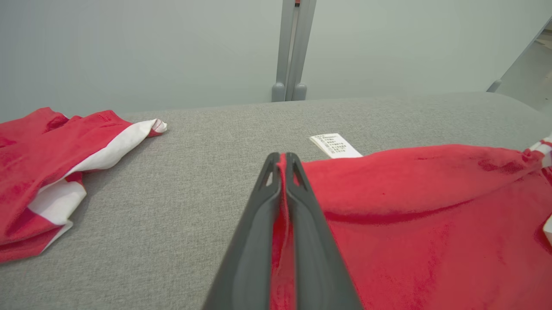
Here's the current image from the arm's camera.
depth of the surface at (408, 294)
Say it as you would aloud.
Fifteen centimetres
Can you tell how far the surface at (405, 261) is from the camera? Say it as you would aloud.
Sixteen centimetres
Of the two, the surface at (220, 239) and the surface at (366, 91), which is closest to the camera?
The surface at (220, 239)
